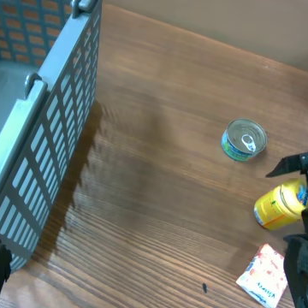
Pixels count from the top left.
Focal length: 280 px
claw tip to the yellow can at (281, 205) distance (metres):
0.356
